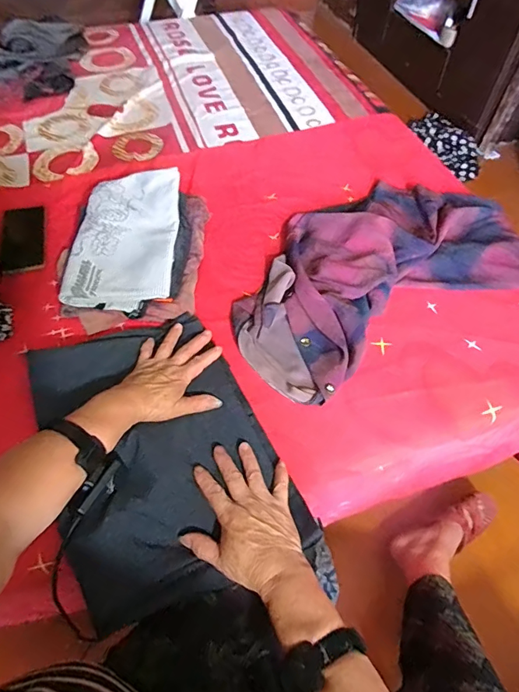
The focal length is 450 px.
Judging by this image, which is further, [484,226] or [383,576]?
[383,576]

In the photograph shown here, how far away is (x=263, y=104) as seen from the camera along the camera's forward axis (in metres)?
1.133

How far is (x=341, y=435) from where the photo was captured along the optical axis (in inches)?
23.97

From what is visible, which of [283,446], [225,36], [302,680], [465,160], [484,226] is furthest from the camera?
[465,160]

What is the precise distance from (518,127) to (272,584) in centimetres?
214.9

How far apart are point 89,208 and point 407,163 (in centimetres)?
66.3

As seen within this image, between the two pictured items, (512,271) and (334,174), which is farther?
(334,174)

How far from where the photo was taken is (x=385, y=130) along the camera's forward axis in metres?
1.041

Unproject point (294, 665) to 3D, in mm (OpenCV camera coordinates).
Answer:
(31, 289, 407)

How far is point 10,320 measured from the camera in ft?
2.276

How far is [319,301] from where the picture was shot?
2.310ft

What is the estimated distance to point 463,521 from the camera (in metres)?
0.953

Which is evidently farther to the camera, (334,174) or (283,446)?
(334,174)

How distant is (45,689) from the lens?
0.311 meters

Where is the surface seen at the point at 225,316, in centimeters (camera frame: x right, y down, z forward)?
(-5.4, -4.6, 70.7)

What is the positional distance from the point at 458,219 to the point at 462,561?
2.468 ft

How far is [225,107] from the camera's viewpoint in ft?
3.754

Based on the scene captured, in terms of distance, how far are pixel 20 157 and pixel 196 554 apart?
0.900 m

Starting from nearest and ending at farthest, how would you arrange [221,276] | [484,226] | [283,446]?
1. [283,446]
2. [221,276]
3. [484,226]

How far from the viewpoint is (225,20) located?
1.468 meters

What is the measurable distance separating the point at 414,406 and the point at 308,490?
0.622ft

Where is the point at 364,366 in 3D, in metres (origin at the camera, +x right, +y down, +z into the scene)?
(0.158, 0.030, 0.672)

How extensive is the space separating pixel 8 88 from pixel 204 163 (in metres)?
0.615
